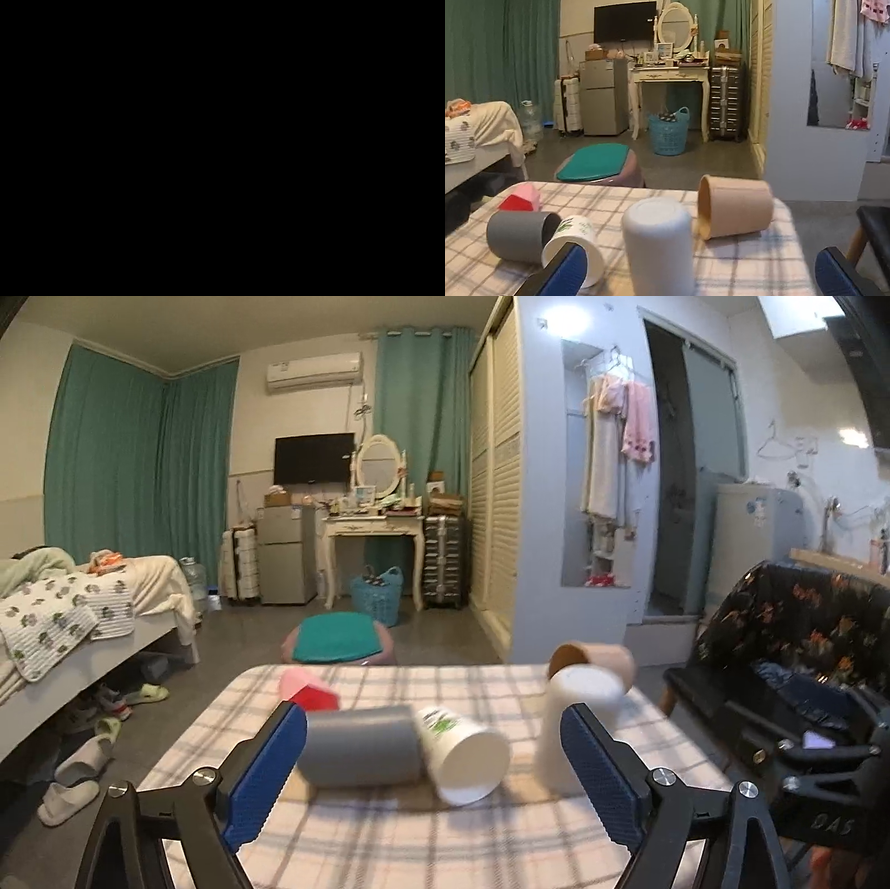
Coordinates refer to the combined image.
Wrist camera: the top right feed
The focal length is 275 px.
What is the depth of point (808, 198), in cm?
152.7
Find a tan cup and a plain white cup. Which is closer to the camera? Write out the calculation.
Tan cup: at (734, 206), depth ≈ 34.5 cm
Plain white cup: at (659, 253), depth ≈ 23.8 cm
Depths: 23.8 < 34.5
Closer to the camera: plain white cup
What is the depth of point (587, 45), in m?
2.786
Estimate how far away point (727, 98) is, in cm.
245.7
